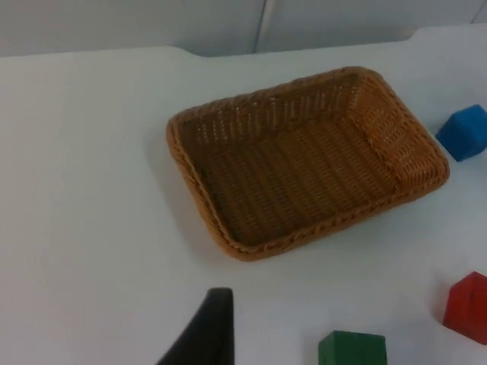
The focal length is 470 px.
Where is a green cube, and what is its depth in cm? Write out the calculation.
Location: (351, 349)
Edge pixels: (318, 347), (385, 347)
Apparent span = 385 - 318 = 67 px
Real span ≈ 6.4 cm
Depth = focal length * real span / apparent span = 470 * 6.4 / 67 = 44.9 cm
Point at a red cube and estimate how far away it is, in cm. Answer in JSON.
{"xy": [468, 306], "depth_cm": 46.9}
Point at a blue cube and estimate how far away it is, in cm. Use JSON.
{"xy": [466, 133], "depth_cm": 60.8}
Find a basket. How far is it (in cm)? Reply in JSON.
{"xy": [304, 163], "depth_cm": 57.7}
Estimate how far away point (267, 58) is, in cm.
68.4
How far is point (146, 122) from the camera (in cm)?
58.5
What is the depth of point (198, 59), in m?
0.659
